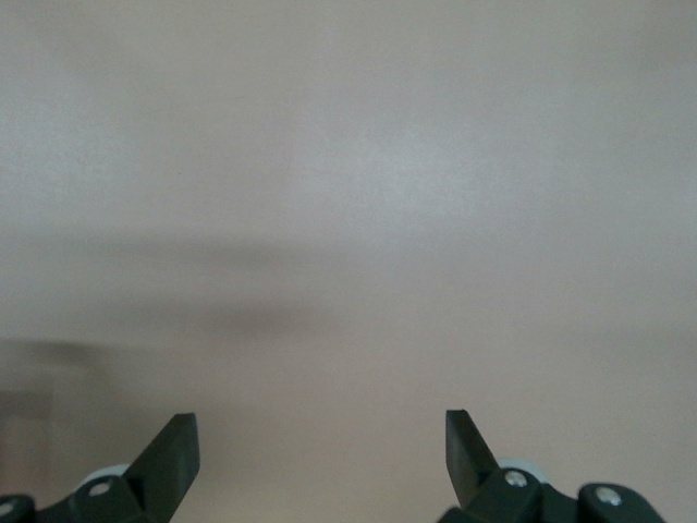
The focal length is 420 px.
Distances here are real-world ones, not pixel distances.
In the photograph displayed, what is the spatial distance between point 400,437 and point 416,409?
0.048m

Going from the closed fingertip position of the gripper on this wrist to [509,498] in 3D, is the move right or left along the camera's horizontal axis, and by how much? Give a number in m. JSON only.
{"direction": "right", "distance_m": 0.048}

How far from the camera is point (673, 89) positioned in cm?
53.5

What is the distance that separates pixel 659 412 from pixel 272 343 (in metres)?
0.565

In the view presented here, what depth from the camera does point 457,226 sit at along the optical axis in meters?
0.553

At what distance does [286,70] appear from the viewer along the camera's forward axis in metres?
0.515

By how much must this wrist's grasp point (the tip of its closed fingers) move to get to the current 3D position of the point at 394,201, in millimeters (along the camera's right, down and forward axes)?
(67, -140, 381)

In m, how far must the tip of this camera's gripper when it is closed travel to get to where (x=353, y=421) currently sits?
0.458

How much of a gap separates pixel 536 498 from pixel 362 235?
463 millimetres

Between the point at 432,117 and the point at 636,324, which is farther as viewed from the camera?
the point at 636,324

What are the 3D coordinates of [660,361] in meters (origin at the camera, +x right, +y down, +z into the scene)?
(0.440, 0.139, 0.593)

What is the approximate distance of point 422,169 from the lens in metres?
0.540

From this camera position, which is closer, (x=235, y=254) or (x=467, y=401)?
(x=235, y=254)

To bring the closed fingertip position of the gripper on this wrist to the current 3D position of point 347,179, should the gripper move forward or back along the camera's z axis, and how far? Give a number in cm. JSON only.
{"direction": "forward", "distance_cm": 37.5}

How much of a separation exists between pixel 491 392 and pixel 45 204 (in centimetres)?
64.3

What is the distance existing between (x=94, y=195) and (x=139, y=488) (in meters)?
0.518

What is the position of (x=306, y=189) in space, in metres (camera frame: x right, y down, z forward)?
(-0.057, -0.095, 0.540)

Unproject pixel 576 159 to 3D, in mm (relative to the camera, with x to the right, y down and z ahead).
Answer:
(293, -135, 544)

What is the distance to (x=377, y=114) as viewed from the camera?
1.729 feet

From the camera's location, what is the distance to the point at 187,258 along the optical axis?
55.0cm

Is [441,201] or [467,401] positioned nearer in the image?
[441,201]

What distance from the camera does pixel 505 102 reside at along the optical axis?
0.530 meters

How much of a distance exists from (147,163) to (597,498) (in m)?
0.562

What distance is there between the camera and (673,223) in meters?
0.562

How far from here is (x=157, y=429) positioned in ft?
1.916
